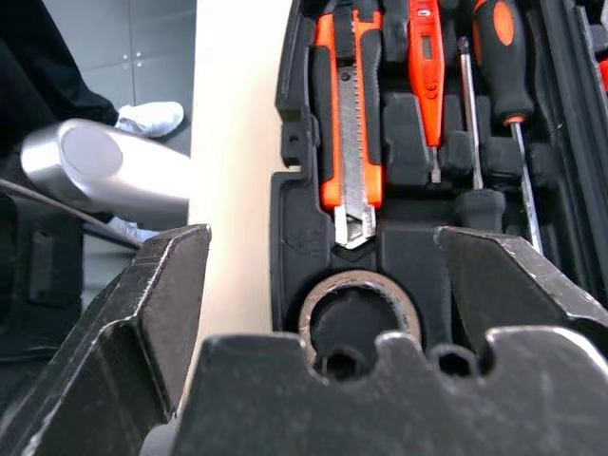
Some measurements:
<question>What's farther from the viewpoint: the spot at x=163, y=169 or the spot at x=508, y=142?</question>
<answer>Looks like the spot at x=163, y=169.</answer>
<question>Tell me the distance from the viewpoint to the spot at x=343, y=190.</question>
<answer>Depth: 17.1 cm.</answer>
<question>Of the spot at x=59, y=283 and the spot at x=407, y=228, which lies nearer to the camera?</question>
<answer>It's the spot at x=407, y=228.</answer>
<question>Along the viewing direction, how far away is the spot at x=349, y=140?</question>
<answer>Looks like 17.9 cm.</answer>
